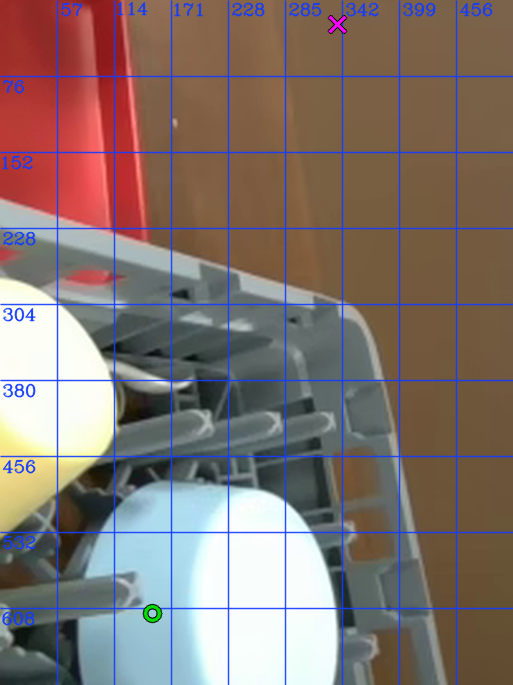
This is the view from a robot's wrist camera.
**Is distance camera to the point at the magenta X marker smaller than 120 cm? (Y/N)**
Y.

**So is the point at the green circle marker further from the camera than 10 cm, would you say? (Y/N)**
Y.

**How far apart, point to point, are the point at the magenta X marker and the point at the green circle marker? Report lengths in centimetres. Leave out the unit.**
58.0

